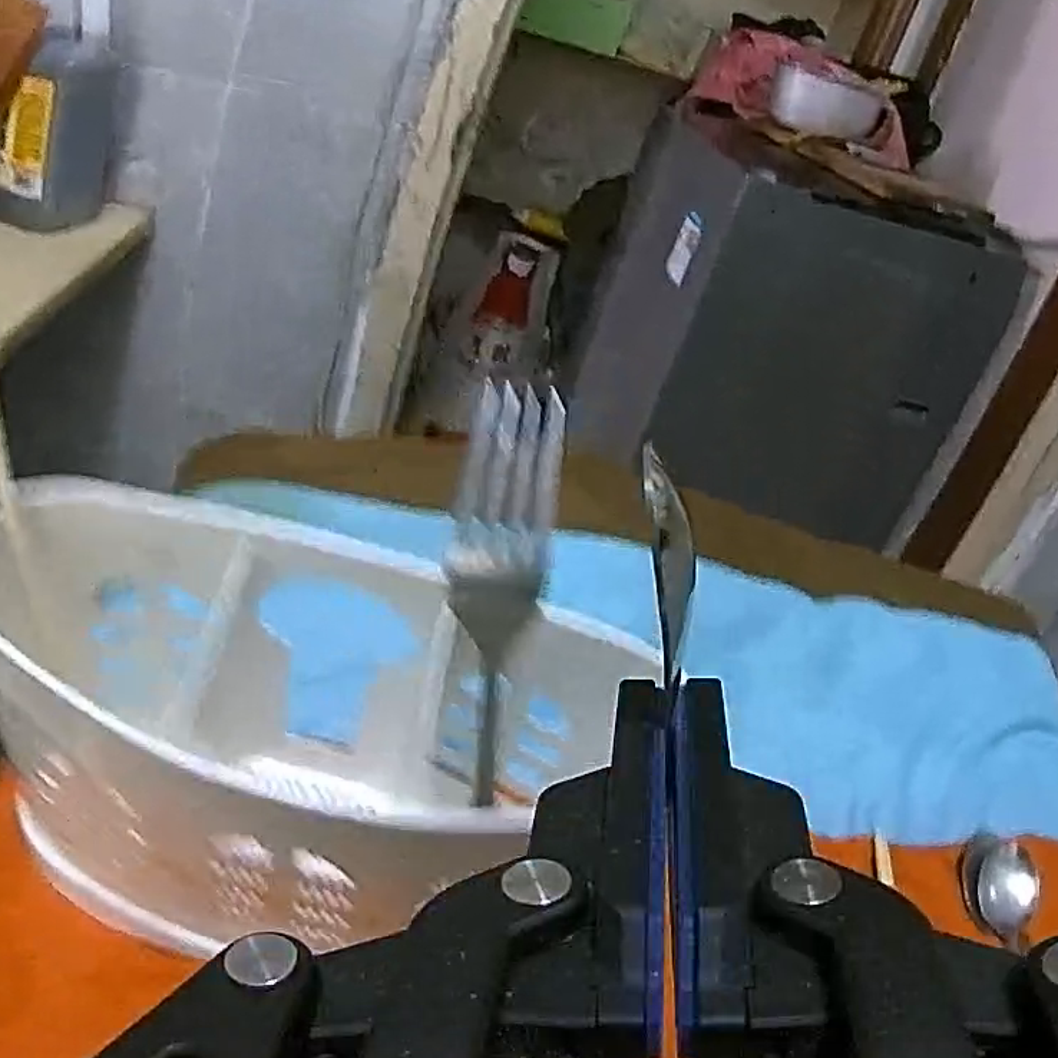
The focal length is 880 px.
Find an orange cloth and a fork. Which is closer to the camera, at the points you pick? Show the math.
Orange cloth: at (10, 972), depth ~ 18.0 cm
Fork: at (505, 506), depth ~ 21.9 cm
Comparison: 18.0 < 21.9
Closer to the camera: orange cloth
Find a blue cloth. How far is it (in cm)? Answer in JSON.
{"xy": [919, 727], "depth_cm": 43.2}
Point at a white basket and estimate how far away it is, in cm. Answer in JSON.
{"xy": [178, 804], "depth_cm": 16.2}
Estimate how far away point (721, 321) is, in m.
1.152
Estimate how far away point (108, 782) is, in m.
0.162
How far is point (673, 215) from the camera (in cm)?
125.2
